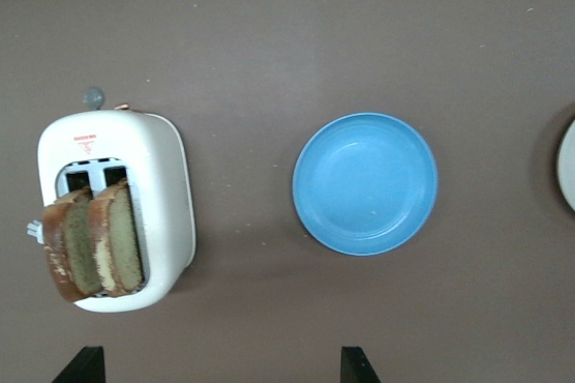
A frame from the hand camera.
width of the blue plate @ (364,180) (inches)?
7.8 in
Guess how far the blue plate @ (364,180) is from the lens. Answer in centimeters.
57.1 cm
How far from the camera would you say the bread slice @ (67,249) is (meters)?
0.373 m
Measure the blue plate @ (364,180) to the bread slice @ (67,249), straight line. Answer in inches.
15.6 in
